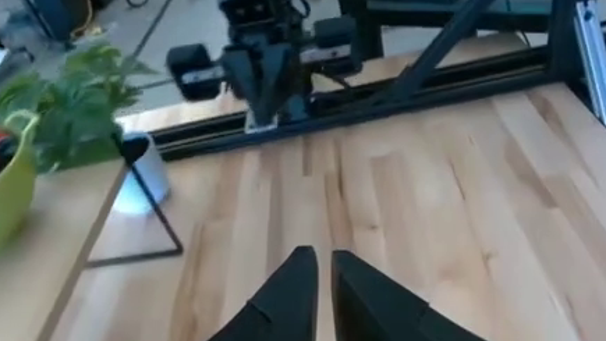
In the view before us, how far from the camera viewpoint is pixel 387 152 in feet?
1.944

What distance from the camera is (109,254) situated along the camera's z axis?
56.0 cm

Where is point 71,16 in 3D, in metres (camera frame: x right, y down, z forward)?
(-2.077, -1.385, 3.974)

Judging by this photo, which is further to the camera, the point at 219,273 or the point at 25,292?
the point at 219,273

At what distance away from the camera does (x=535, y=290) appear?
401 mm

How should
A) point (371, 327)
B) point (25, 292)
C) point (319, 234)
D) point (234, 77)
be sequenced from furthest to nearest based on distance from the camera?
point (319, 234) → point (234, 77) → point (25, 292) → point (371, 327)

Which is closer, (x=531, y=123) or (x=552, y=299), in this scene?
(x=552, y=299)

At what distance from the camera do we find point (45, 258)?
0.356 metres

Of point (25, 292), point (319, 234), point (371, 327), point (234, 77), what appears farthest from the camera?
point (319, 234)

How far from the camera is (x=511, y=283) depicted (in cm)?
41.1

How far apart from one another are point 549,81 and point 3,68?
4.421 metres

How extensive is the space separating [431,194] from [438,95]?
0.590 feet

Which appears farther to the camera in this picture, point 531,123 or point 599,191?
point 531,123

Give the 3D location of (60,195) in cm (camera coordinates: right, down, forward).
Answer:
(-23.5, 2.4, 42.3)

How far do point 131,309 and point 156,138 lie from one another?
12.47 inches

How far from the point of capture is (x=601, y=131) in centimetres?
53.6

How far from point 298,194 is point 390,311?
1.637 feet

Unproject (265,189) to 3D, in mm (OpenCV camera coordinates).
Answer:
(-50, 26, 590)

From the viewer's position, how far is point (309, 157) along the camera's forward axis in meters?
0.622

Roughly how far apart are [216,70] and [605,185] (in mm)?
413

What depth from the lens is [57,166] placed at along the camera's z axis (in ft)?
1.516

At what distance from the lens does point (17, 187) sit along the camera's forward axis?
0.352 metres

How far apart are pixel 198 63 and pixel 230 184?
215 millimetres
